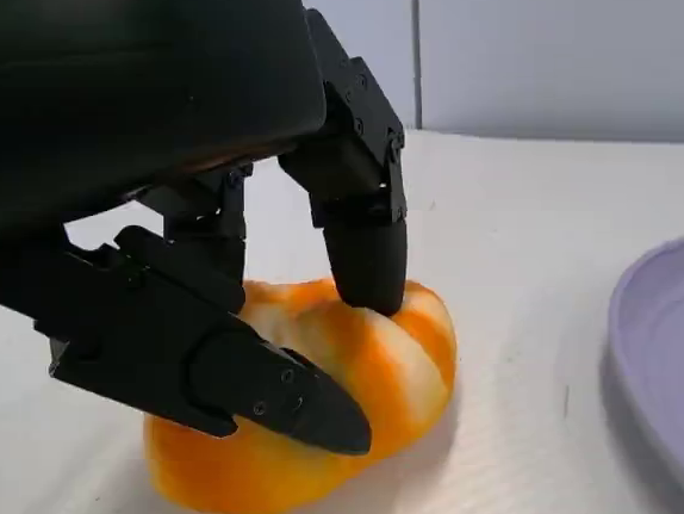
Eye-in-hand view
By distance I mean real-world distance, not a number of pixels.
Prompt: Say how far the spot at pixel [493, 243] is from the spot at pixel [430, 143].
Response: 199 millimetres

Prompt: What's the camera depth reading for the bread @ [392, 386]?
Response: The camera is 145 millimetres from the bread @ [392, 386].

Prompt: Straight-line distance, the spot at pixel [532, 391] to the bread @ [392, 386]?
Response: Best guess: 80 millimetres.

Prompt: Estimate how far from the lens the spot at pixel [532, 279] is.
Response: 260 millimetres or so.

